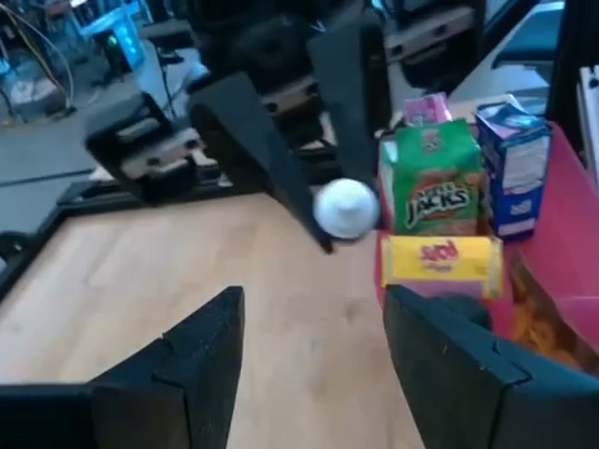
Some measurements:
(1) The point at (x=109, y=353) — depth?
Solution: 40.9cm.
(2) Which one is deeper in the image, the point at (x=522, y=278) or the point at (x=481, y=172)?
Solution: The point at (x=481, y=172).
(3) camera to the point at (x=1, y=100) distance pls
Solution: 470.6cm.
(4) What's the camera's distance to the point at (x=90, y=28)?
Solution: 410.1cm.
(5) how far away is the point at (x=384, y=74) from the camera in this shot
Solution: 17.1cm.
